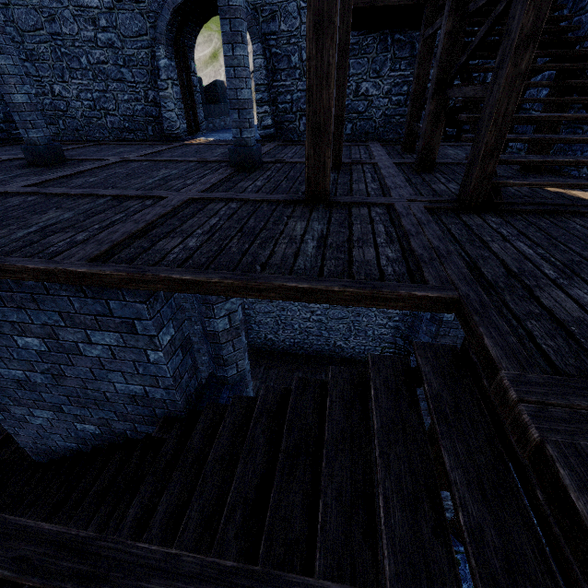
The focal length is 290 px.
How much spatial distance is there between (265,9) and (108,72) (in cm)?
561

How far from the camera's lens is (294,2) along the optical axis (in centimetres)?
817

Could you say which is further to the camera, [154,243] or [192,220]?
[192,220]

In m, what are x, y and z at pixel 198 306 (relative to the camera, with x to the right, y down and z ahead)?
(-1.06, 0.14, 3.28)

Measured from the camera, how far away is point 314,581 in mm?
792

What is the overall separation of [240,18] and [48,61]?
964cm

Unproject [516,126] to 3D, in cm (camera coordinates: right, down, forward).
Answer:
(505, -379, 668)

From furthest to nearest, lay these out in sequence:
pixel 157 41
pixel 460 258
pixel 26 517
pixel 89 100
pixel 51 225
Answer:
pixel 89 100
pixel 157 41
pixel 26 517
pixel 51 225
pixel 460 258

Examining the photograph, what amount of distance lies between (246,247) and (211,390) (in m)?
2.06

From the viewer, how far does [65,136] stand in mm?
11186

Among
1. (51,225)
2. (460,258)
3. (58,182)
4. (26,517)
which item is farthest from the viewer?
(58,182)

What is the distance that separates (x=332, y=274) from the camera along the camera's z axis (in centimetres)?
226

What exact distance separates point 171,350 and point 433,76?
5.72 metres

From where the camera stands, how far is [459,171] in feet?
17.6

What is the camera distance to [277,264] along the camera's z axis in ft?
7.87

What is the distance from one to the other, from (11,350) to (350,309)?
11693 millimetres

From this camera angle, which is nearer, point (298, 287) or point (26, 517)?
point (298, 287)

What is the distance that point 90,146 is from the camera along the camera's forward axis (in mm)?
9419

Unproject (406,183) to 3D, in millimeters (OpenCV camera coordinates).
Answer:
(1727, -1682, 4503)

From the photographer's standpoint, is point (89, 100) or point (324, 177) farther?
point (89, 100)

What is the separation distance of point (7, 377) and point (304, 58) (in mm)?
10308

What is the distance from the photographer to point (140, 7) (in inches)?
345

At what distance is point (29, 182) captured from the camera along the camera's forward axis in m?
4.90
